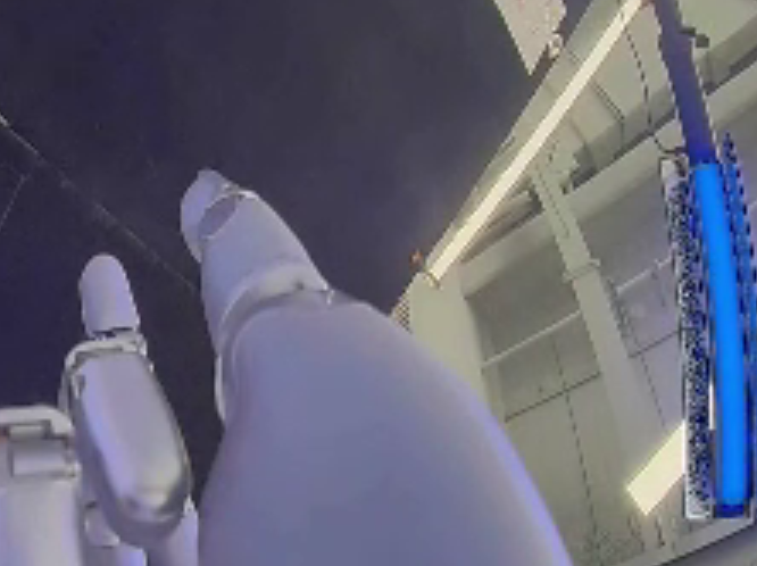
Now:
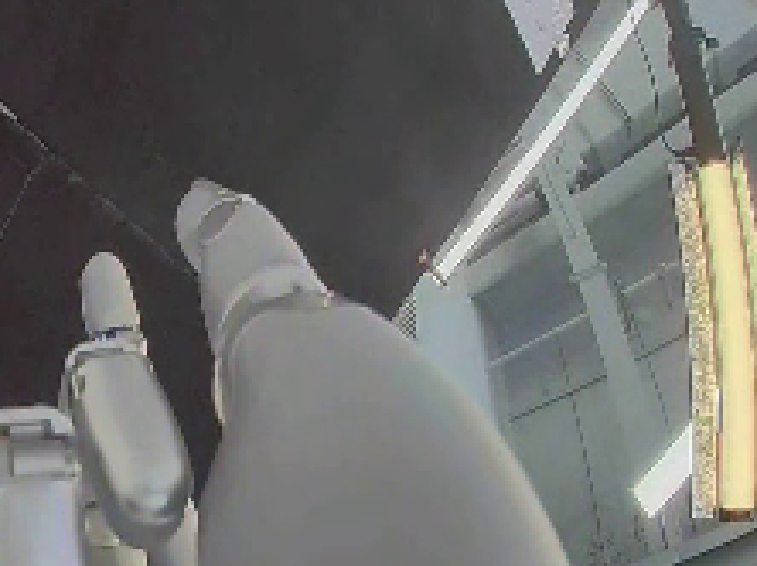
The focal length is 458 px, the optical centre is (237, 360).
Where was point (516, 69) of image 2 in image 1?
[508, 69]
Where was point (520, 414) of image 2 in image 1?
[513, 413]
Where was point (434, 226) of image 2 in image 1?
[427, 226]
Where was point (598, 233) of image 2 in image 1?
[591, 231]
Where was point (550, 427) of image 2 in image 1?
[545, 426]
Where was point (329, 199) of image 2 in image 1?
[321, 201]
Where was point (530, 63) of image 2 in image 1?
[521, 62]
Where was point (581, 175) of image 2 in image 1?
[574, 174]
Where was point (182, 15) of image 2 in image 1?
[173, 18]
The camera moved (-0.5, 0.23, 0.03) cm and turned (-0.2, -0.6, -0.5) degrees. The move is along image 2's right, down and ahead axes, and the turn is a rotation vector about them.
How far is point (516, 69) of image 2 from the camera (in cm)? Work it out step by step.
Same point in image 1: (508, 69)
Lens distortion: too large to triangulate
Depth ~ 96.8 cm
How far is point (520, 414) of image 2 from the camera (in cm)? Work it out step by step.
Same point in image 1: (513, 413)
Lens distortion: too large to triangulate
Depth ~ 243.3 cm
